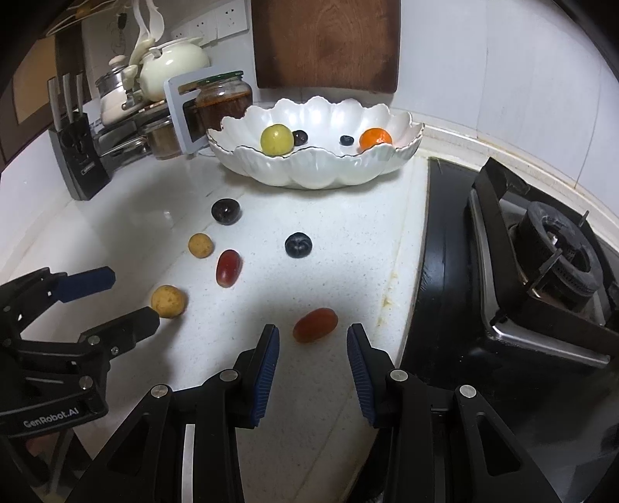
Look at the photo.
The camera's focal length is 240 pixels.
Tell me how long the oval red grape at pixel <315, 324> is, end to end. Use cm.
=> about 3.0 cm
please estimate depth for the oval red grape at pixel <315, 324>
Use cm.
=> about 14.1 cm
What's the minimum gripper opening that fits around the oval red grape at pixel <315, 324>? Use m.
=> about 0.018 m
